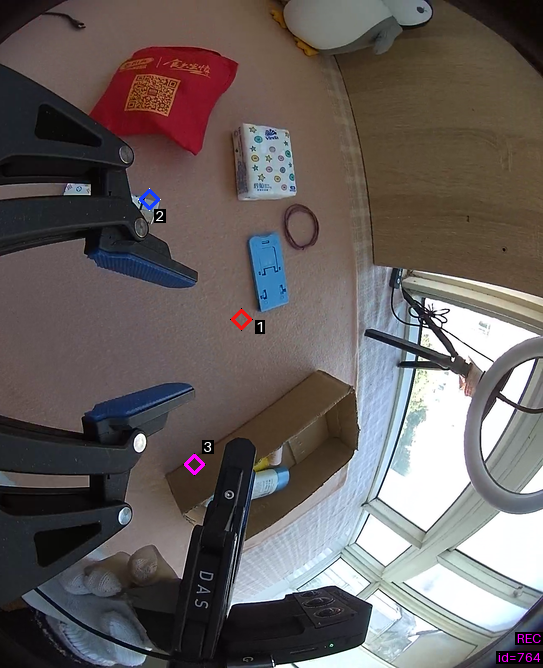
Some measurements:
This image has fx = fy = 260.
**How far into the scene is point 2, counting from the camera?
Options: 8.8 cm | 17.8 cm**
17.8 cm

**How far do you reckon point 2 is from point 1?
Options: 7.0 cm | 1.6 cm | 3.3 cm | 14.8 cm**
14.8 cm

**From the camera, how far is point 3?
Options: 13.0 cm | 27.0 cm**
27.0 cm

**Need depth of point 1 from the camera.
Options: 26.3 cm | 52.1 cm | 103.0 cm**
26.3 cm

